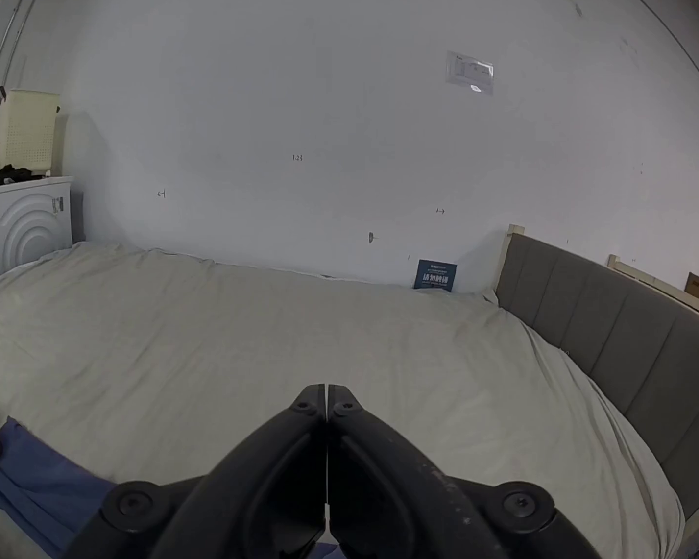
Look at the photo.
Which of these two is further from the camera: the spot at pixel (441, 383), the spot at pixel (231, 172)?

The spot at pixel (231, 172)

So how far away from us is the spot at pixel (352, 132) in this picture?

Approximately 100.0 cm

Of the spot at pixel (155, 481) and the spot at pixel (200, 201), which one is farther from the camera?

The spot at pixel (200, 201)

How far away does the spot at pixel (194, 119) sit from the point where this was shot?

Approximately 95.9 cm

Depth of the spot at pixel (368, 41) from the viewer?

Approximately 86.7 cm

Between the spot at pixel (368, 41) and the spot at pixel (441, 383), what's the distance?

Approximately 124.1 cm

